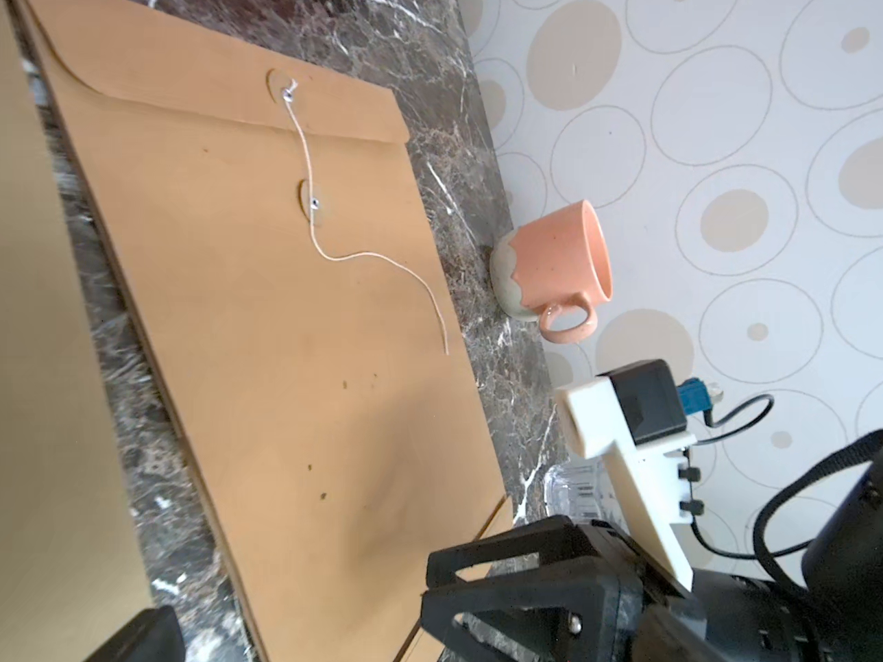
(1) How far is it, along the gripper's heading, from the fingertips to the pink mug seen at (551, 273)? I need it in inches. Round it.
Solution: 13 inches.
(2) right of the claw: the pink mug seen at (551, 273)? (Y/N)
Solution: Y.
